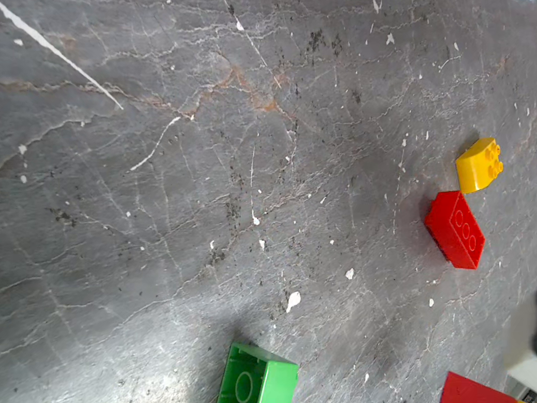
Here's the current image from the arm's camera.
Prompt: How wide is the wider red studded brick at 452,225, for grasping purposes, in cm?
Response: around 3.9 cm

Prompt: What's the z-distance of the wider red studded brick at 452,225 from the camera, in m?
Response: around 0.280 m

